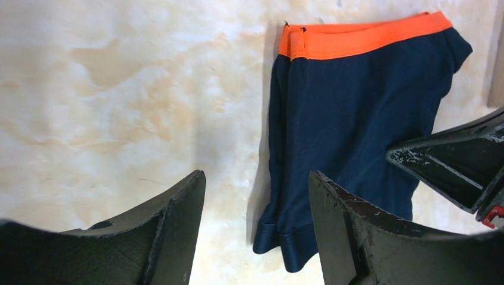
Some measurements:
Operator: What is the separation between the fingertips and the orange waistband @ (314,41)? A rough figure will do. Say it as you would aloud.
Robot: One hundred eighteen millimetres
